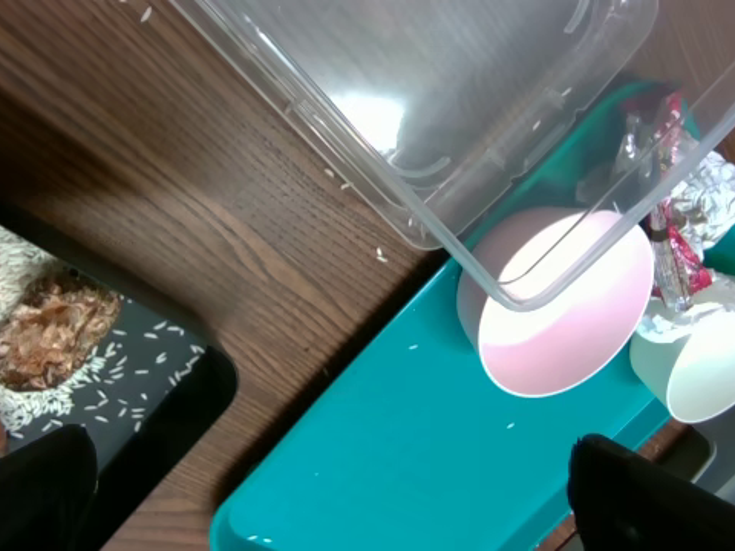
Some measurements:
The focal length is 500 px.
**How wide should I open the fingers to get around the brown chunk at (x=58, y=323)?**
About 3.6 cm

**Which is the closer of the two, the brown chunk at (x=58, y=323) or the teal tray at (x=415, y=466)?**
The brown chunk

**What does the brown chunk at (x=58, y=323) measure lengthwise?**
About 6.3 cm

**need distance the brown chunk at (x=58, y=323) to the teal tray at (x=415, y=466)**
About 26.7 cm

